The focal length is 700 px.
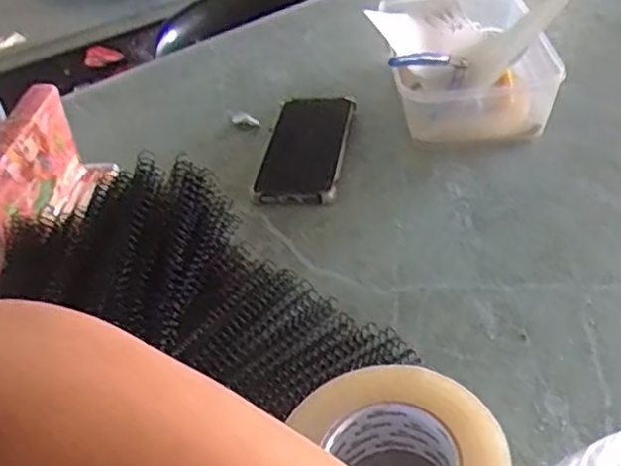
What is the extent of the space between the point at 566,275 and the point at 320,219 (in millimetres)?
224

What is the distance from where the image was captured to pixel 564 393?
462mm

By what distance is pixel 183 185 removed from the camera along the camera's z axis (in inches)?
20.55

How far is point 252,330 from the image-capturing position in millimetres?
537

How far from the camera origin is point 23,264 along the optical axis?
0.575 meters

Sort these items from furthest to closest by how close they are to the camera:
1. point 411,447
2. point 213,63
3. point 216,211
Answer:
point 213,63
point 216,211
point 411,447

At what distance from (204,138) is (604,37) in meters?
0.506

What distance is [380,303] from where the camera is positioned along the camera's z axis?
0.540m

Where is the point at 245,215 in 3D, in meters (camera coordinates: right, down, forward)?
(-0.061, -0.016, 0.653)

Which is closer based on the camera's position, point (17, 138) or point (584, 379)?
point (584, 379)

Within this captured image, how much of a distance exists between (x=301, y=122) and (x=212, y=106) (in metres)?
0.120

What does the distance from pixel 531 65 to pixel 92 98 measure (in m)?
0.571

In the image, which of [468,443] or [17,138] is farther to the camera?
[17,138]

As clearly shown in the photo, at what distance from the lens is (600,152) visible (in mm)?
656

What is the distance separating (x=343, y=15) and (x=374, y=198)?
0.531m

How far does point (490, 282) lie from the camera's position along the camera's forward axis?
1.787ft

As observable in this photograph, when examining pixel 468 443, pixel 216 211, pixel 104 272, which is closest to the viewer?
pixel 468 443

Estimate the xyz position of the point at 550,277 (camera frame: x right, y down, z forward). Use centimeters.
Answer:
(19.0, 3.5, 54.2)

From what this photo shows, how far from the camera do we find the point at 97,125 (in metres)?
0.961

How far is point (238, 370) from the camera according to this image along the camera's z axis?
0.516 meters

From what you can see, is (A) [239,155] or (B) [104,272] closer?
(B) [104,272]

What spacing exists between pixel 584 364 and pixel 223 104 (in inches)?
20.43

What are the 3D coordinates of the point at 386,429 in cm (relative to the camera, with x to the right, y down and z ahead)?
(4.8, 12.3, 43.1)
